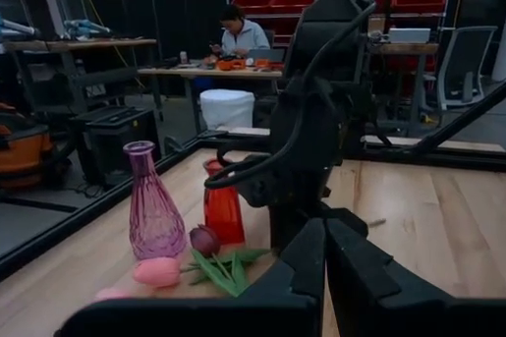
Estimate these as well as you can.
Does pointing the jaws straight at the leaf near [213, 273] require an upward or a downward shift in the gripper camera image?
down
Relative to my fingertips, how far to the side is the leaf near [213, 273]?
left 10.7 cm
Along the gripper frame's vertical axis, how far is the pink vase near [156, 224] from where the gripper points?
down 13.0 cm
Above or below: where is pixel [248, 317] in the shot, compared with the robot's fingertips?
below
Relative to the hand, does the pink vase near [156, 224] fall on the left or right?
left
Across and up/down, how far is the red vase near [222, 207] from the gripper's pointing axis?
left 10.9 cm and down 12.0 cm
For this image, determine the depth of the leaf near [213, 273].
36.2 cm
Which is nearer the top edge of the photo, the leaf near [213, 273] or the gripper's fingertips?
the gripper's fingertips
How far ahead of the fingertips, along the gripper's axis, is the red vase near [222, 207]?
28.0 cm
